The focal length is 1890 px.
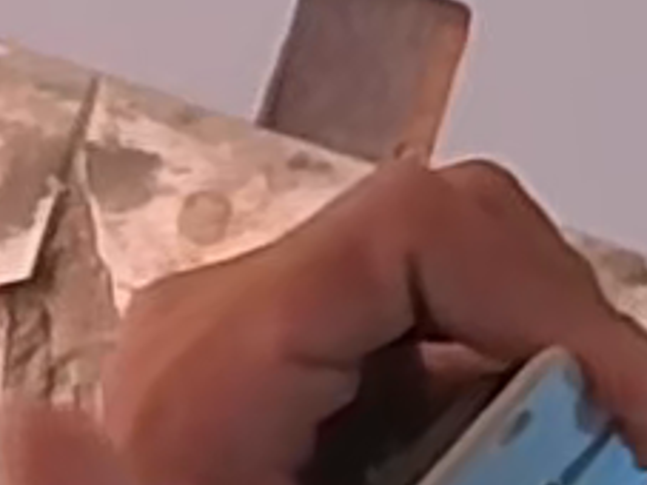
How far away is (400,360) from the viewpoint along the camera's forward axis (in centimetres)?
30.2

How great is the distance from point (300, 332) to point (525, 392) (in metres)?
0.03

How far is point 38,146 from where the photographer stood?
143.2cm

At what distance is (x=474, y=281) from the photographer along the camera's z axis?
26.5 cm

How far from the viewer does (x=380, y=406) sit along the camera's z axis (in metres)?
0.30

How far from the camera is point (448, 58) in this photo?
57.0 cm

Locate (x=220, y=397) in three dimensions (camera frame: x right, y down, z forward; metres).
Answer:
(-0.014, 0.021, 0.262)

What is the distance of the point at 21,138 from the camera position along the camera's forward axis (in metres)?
1.43

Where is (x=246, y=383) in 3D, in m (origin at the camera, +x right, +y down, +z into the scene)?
(-0.010, 0.019, 0.262)

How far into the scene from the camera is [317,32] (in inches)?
22.90

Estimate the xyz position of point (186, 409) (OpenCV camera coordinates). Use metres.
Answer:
(-0.018, 0.023, 0.262)

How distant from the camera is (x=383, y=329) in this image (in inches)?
10.41

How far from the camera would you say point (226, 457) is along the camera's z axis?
264 mm
